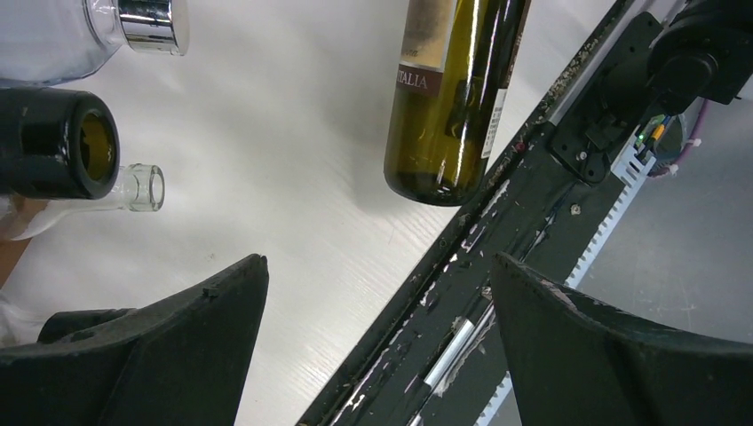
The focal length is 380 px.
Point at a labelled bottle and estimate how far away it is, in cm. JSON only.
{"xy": [59, 130], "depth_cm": 9.3}
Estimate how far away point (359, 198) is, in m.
0.34
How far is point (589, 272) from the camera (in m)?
0.39
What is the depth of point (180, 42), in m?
0.18
